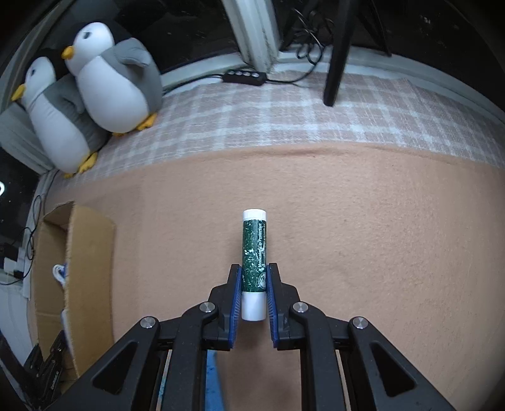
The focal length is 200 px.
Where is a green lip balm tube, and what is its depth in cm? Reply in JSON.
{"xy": [254, 240], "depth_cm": 11.8}
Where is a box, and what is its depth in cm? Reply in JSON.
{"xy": [88, 253], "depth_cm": 13.9}
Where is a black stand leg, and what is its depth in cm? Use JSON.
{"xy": [334, 63], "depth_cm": 13.8}
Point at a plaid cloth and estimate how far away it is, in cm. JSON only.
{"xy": [283, 117], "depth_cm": 18.5}
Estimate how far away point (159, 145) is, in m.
0.217
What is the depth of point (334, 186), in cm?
14.8
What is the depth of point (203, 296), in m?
0.144
